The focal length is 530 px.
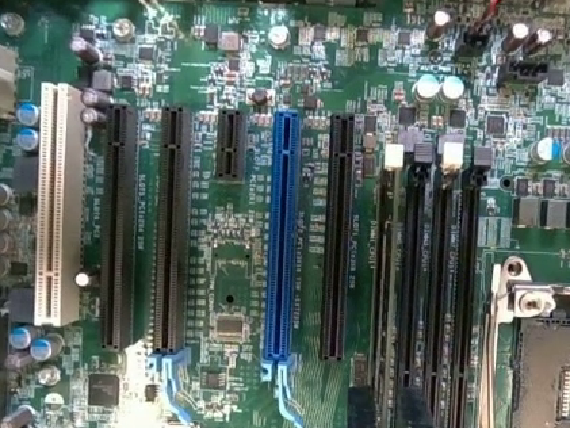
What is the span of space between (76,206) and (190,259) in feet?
0.144

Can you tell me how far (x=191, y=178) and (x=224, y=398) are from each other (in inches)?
3.25

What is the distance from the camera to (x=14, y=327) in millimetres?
202

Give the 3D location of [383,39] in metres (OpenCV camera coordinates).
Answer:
(0.036, -0.064, 0.197)

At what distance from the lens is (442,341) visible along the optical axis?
0.188m

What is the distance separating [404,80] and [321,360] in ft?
0.350

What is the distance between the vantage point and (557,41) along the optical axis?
0.625ft

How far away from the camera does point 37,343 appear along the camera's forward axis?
0.196 meters

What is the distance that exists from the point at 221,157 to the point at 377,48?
69mm

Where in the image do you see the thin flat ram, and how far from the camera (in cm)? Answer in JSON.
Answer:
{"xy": [385, 274], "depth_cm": 19.1}

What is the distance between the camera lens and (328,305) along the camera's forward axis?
7.49 inches

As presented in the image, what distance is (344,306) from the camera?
0.191 meters

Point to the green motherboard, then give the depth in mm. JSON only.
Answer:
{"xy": [236, 259], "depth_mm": 199}

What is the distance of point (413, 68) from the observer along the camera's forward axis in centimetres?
19.5

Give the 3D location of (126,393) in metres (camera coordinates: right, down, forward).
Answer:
(-0.059, 0.067, 0.201)

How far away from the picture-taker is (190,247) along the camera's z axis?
0.201 metres
